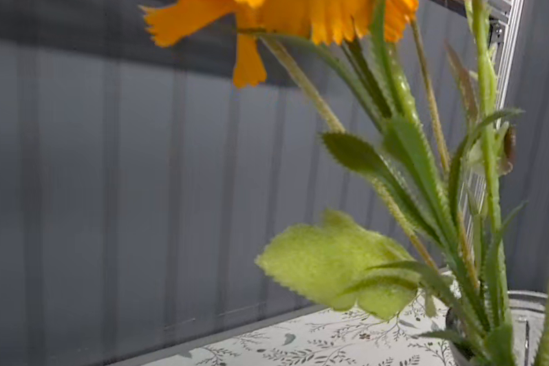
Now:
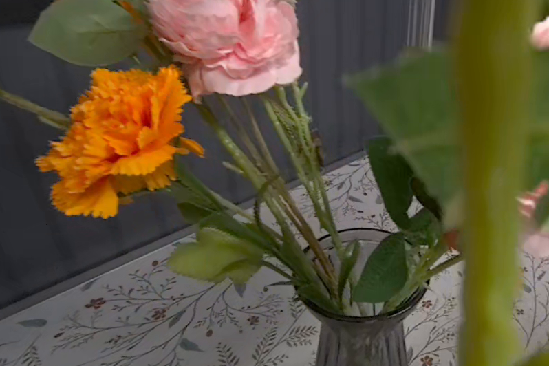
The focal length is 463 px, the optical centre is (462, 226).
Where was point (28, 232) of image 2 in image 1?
out of view
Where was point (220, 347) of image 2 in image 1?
out of view
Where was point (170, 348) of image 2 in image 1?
out of view
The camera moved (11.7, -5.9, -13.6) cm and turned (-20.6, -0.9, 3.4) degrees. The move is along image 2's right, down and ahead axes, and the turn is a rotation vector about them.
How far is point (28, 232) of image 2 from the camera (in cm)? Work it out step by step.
Match in image 1: out of view, so can't triangulate
Estimated depth ≈ 54.1 cm
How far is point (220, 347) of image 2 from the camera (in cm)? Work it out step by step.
Match in image 1: out of view, so can't triangulate
Estimated depth ≈ 52.5 cm
